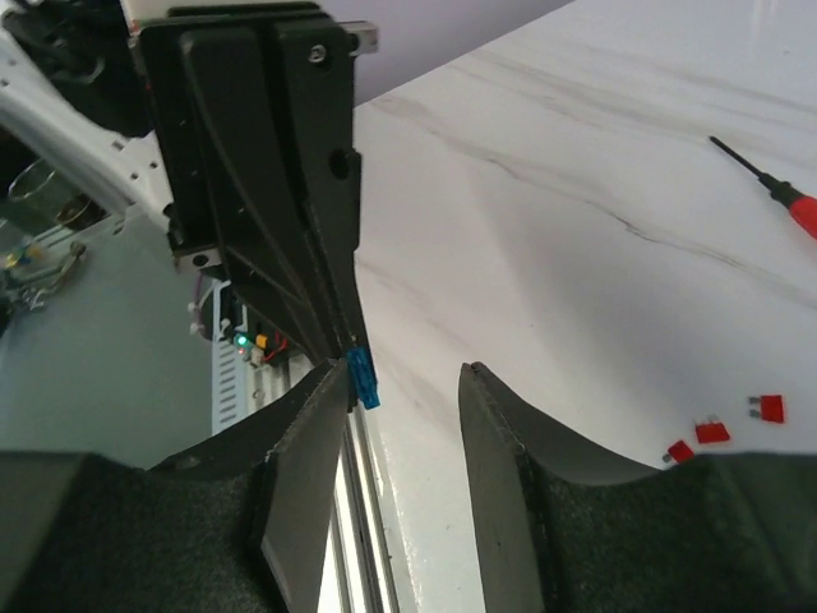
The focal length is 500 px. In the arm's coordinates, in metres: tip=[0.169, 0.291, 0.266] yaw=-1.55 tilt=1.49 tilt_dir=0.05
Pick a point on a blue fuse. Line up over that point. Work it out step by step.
Blue fuse: at (359, 360)
Spot straight below the gripper: (522, 534)
Error right in the image ≈ -0.014 m
Error up in the image ≈ 0.008 m
Image right, in the arm's axes = (cos(yaw), sin(yaw)) = (cos(-1.55), sin(-1.55)) = (0.021, -1.000)
Image up, in the arm's axes = (-sin(yaw), cos(yaw)) = (1.000, 0.021)
Move = error right * image right + error up * image up = -0.014 * (0.021, -1.000) + 0.008 * (1.000, 0.021) = (0.008, 0.014) m
Target = tip + move = (0.169, 0.291) + (0.008, 0.014) = (0.177, 0.305) m
Distance to move = sqrt(0.008^2 + 0.014^2) = 0.016 m
Lined up before moving (within 0.02 m)? 0.016 < 0.02, so yes
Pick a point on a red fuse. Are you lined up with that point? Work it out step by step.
Red fuse: at (772, 408)
Spot straight below the gripper: (522, 534)
Error right in the image ≈ 0.176 m
Error up in the image ≈ 0.065 m
Image right, in the arm's axes = (cos(yaw), sin(yaw)) = (cos(-1.55), sin(-1.55)) = (0.021, -1.000)
Image up, in the arm's axes = (-sin(yaw), cos(yaw)) = (1.000, 0.021)
Move = error right * image right + error up * image up = 0.176 * (0.021, -1.000) + 0.065 * (1.000, 0.021) = (0.069, -0.175) m
Target = tip + move = (0.169, 0.291) + (0.069, -0.175) = (0.238, 0.116) m
Distance to move = sqrt(0.069^2 + (-0.175)^2) = 0.188 m
Lined up (within 0.02 m)? 0.188 >= 0.02, so no
